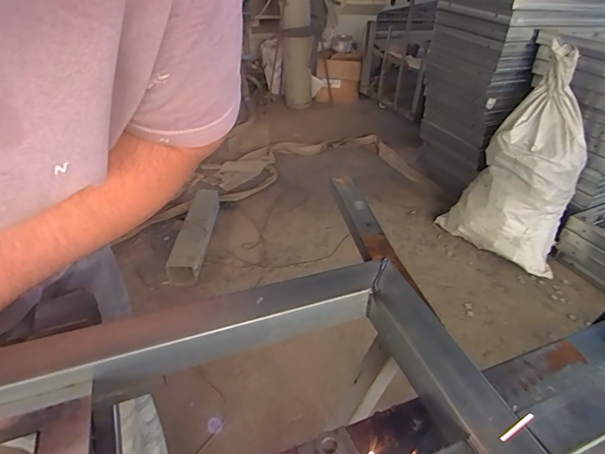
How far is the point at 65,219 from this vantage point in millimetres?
341

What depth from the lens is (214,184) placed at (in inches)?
88.90

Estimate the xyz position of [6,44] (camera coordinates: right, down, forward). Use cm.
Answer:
(-12.8, -8.0, 18.7)

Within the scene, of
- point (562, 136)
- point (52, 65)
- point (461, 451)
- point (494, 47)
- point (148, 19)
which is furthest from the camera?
point (494, 47)

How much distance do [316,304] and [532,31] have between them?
201.9 centimetres

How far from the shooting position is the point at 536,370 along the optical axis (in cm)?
40.5

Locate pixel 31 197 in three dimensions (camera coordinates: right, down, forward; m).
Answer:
(-0.158, -0.017, 0.251)

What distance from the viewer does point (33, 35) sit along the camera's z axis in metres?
0.192

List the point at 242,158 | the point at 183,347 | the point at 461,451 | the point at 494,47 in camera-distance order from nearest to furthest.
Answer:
the point at 461,451 < the point at 183,347 < the point at 494,47 < the point at 242,158

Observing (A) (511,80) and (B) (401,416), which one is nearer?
(B) (401,416)

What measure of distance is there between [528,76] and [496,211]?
2.396 ft

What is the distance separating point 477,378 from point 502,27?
1.898m

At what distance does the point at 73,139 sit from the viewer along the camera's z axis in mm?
238

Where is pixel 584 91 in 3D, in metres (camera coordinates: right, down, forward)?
(1.340, -0.642, 1.766)

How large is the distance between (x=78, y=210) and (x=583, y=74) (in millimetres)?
2168

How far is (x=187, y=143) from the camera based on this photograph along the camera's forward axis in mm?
356

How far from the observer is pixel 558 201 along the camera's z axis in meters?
1.673

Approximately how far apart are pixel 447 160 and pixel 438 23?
713 mm

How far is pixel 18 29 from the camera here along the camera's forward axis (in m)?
0.187

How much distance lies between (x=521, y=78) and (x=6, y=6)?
2.212 m

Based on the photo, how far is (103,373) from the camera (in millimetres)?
345

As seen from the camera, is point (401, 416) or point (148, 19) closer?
point (148, 19)

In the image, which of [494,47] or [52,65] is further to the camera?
[494,47]
